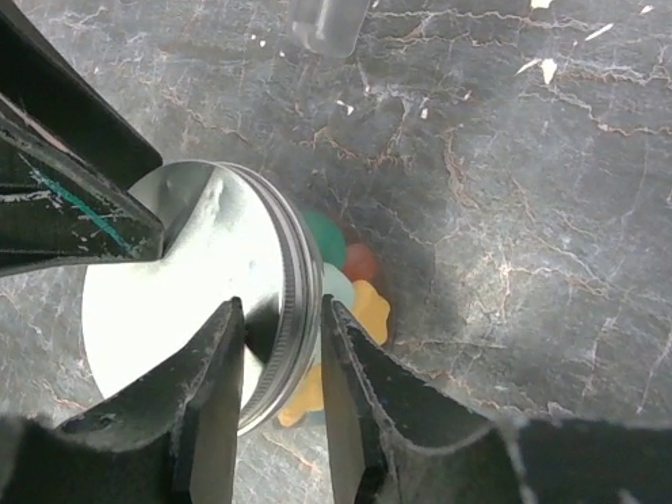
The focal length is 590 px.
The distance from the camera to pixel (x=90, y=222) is 15.4 cm.
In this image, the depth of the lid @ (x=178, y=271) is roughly 16.7 cm.
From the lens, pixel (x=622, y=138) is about 17.7 cm away.
